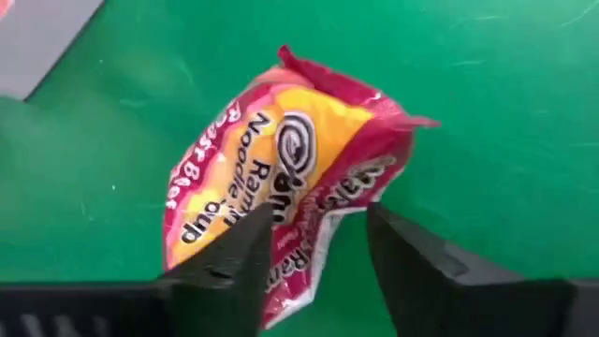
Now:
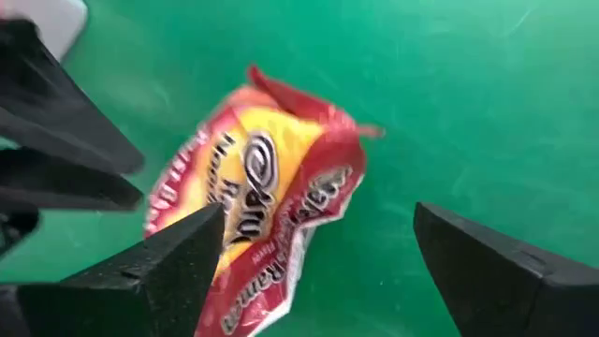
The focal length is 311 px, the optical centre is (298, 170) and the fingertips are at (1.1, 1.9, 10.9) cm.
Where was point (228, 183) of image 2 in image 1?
[258, 163]
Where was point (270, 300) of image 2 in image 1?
[293, 288]
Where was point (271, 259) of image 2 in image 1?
[295, 246]
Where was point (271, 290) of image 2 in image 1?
[294, 278]
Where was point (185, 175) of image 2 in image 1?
[211, 152]
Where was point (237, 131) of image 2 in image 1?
[272, 110]
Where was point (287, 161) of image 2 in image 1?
[327, 146]
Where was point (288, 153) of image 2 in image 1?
[329, 137]
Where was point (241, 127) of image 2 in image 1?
[277, 106]
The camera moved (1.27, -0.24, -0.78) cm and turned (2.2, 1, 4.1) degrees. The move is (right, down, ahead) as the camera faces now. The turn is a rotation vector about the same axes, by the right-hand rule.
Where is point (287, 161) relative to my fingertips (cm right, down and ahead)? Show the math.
Same point in image 1: (327, 146)
Lens distortion: small
Without the rotation = (327, 146) rotated by (-2.2, -1, -4.1) degrees = (320, 156)
Parallax in x = 320 − 287 = 33 px
Pixels from centre = 320 − 298 = 22 px
Depth = (focal length × move right − pixels from centre × move ahead) ÷ parallax = (311 × 1.27 − 22 × (-0.78)) ÷ 33 = (394.97 − (-17.16)) ÷ 33 = 412.13 ÷ 33 = 12.5 cm
Right of the camera = (x − centre x) × depth ÷ focal length = (287 − 298) × 12.5 ÷ 311 = -0.4 cm
Down from the camera = (y − centre y) × depth ÷ focal length = (161 − 170) × 12.5 ÷ 311 = -0.4 cm
From the fingertips = (right, down, depth) − fingertips = (-0.4, -0.4, 12.5) − (1.1, 1.9, 10.9) = (-1.5, -2.3, 1.6) cm
If I closed now, would that point be between the fingertips? no
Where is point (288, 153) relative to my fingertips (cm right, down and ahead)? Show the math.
Same point in image 1: (329, 137)
Lens distortion: small
Without the rotation = (329, 137) rotated by (-2.2, -1, -4.1) degrees = (321, 147)
Parallax in x = 321 − 288 = 33 px
Pixels from centre = 321 − 298 = 23 px
Depth = (focal length × move right − pixels from centre × move ahead) ÷ parallax = (311 × 1.27 − 23 × (-0.78)) ÷ 33 = (394.97 − (-17.94)) ÷ 33 = 412.91 ÷ 33 = 12.5 cm
Right of the camera = (x − centre x) × depth ÷ focal length = (288 − 298) × 12.5 ÷ 311 = -0.4 cm
Down from the camera = (y − centre y) × depth ÷ focal length = (153 − 170) × 12.5 ÷ 311 = -0.7 cm
From the fingertips = (right, down, depth) − fingertips = (-0.4, -0.7, 12.5) − (1.1, 1.9, 10.9) = (-1.5, -2.6, 1.6) cm
If I closed now, would that point be between the fingertips? no
